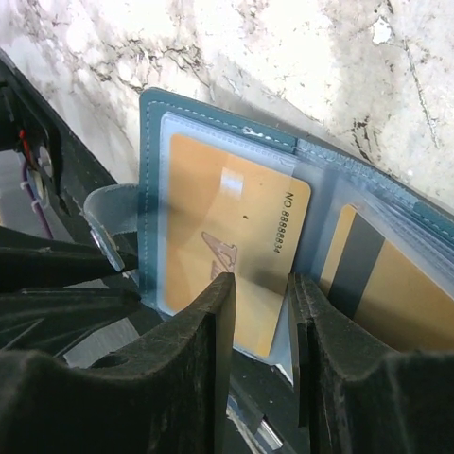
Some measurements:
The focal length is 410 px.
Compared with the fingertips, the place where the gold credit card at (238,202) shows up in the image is higher.
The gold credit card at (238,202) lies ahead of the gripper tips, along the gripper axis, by 19 millimeters.
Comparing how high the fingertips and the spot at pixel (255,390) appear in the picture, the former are higher.
